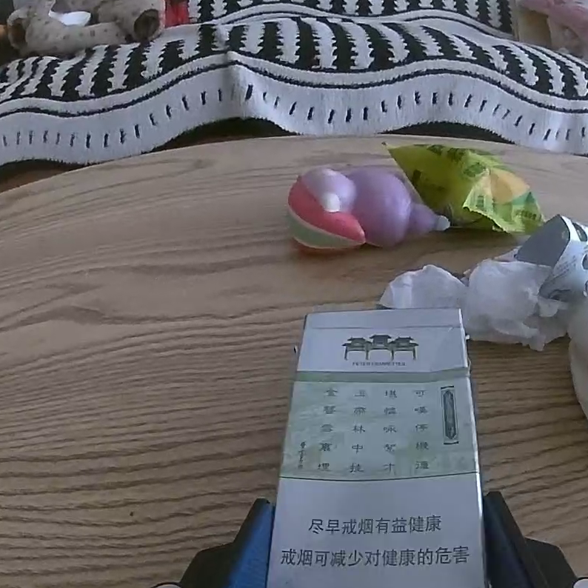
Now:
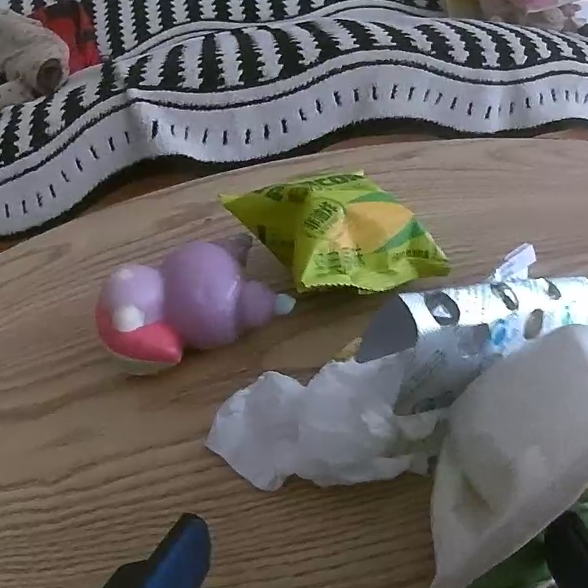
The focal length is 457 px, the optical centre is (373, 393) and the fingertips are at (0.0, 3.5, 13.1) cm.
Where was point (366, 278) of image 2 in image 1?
[497, 220]
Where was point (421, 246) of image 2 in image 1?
[531, 210]
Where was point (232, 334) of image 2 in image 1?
[401, 236]
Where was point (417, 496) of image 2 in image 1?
[535, 359]
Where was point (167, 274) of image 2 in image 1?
[357, 182]
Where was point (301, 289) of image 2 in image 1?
[462, 215]
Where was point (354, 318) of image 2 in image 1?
[478, 249]
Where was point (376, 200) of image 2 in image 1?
[506, 170]
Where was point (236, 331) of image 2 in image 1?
[405, 235]
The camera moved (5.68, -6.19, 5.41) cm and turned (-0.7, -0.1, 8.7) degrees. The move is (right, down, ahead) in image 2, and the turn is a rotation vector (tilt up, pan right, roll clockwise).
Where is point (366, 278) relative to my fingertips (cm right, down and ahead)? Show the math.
In image 1: (497, 220)
Lens distortion: too large to triangulate
Depth ≈ 18.1 cm
Right of the camera = (x - centre x) · depth / focal length = (366 - 373) · 18.1 / 457 = -0.3 cm
Down from the camera = (y - centre y) · depth / focal length = (278 - 393) · 18.1 / 457 = -4.6 cm
Offset = (right, down, depth) - fingertips = (-0.3, -4.6, 18.1) - (0.0, 3.5, 13.1) = (-0.3, -8.1, 5.0) cm
Between the fingers? no
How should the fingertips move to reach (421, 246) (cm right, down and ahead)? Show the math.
In image 1: (531, 210)
Lens distortion: too large to triangulate
Depth ≈ 19.2 cm
Right of the camera ≈ 2.1 cm
Down from the camera ≈ -6.4 cm
Offset = (right, down, depth) - fingertips = (2.1, -6.4, 19.2) - (0.0, 3.5, 13.1) = (2.1, -9.9, 6.1) cm
Between the fingers? no
